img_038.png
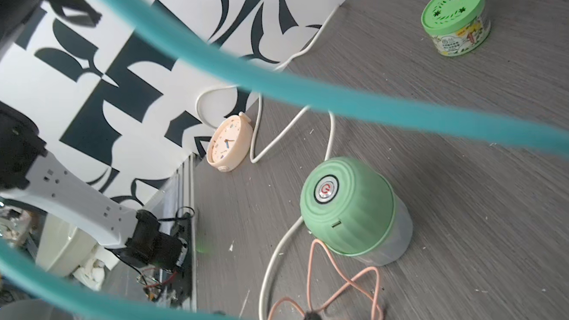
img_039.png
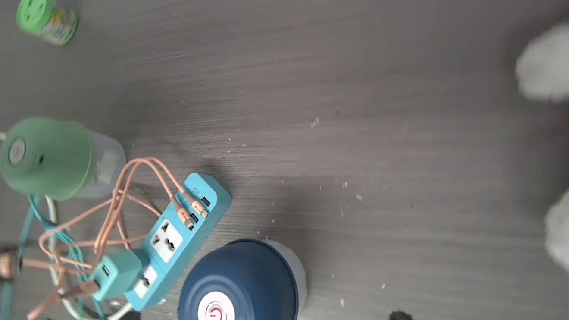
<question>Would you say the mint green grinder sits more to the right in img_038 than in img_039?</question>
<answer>yes</answer>
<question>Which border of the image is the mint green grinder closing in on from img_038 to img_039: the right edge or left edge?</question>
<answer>left edge</answer>
